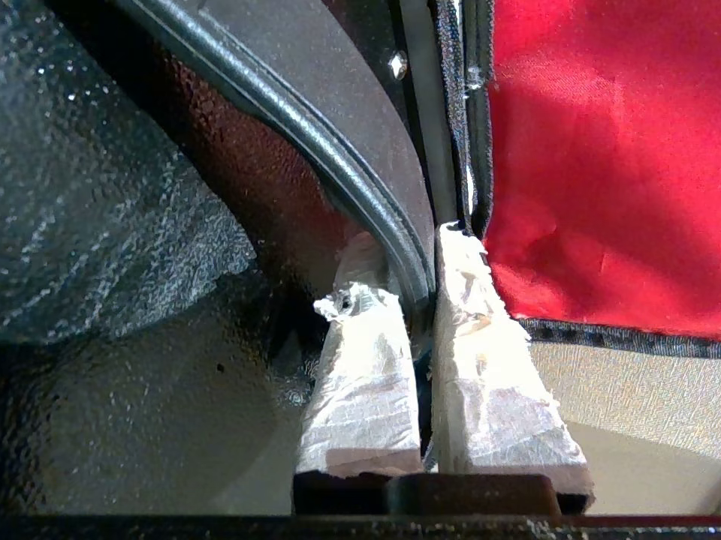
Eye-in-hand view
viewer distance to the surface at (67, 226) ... 73 mm
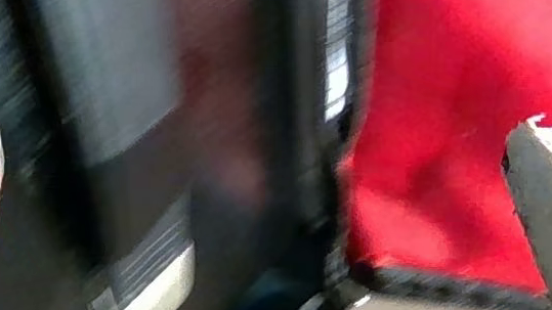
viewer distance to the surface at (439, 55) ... 224 mm
